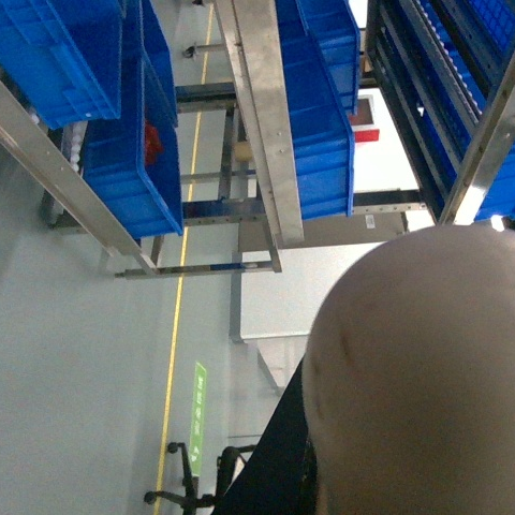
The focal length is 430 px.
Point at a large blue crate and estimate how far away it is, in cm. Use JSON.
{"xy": [321, 129], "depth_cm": 106.4}
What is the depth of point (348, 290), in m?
0.078
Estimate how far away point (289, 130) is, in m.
0.964
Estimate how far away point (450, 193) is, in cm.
129.6
